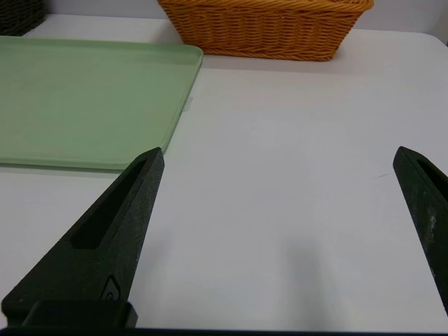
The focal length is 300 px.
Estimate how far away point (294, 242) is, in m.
0.215
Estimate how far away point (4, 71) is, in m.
0.391
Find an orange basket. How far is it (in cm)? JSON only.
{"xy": [268, 32], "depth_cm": 41.3}
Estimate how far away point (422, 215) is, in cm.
9.7
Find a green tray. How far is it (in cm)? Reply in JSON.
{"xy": [58, 98], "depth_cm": 34.7}
